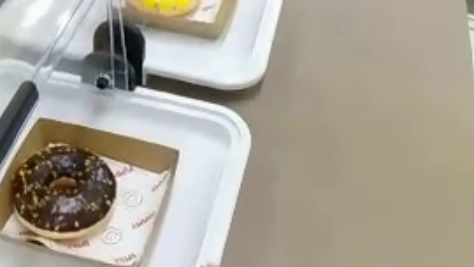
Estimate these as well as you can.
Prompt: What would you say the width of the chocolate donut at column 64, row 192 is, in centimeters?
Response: 9.1 cm

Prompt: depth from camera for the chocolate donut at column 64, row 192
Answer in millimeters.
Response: 544 mm

